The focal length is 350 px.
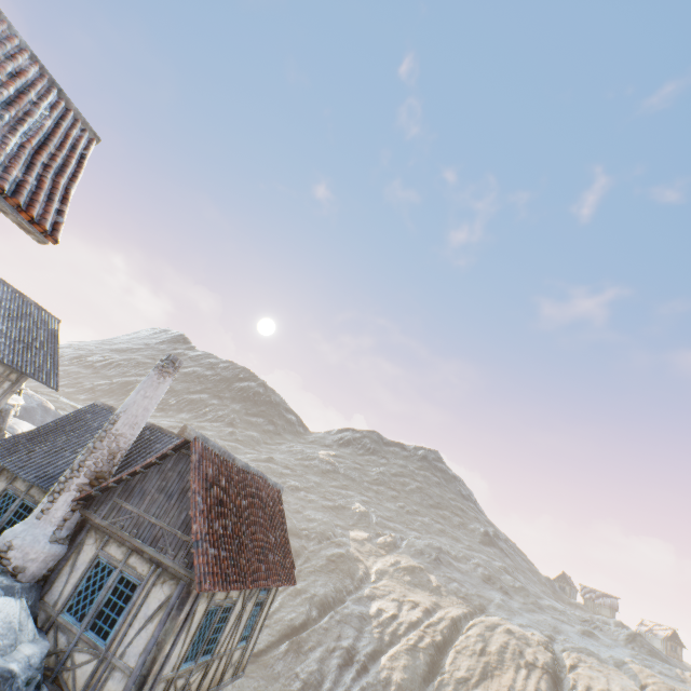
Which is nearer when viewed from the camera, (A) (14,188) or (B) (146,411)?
(A) (14,188)

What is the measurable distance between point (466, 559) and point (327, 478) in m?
32.3

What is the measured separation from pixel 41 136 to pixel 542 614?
71.4 metres

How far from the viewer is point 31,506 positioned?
424 inches

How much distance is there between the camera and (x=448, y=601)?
1722 inches

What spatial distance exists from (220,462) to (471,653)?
37.6 metres

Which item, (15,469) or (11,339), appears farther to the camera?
(11,339)

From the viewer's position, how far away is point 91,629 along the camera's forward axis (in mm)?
8125

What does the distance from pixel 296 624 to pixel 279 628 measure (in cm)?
184

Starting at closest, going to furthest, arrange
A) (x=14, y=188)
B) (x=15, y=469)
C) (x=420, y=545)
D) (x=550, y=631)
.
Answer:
1. (x=14, y=188)
2. (x=15, y=469)
3. (x=550, y=631)
4. (x=420, y=545)

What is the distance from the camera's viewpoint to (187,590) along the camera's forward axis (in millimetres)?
8250

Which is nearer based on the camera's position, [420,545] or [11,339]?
[11,339]

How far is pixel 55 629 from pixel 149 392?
6.05 m

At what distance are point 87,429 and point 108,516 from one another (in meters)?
5.65

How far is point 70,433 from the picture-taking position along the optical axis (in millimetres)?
13117

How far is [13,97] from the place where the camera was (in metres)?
5.34

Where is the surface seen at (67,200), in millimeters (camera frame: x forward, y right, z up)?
(5566, -4479, 2340)

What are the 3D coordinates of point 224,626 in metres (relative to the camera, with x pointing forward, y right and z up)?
(10.00, -3.52, -8.14)

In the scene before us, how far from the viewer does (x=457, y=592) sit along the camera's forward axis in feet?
154

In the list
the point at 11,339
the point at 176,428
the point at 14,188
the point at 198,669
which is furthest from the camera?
the point at 176,428

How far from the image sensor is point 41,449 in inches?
473

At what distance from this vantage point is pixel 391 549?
54938mm

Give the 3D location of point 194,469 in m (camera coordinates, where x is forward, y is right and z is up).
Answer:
(9.42, -4.11, -3.37)
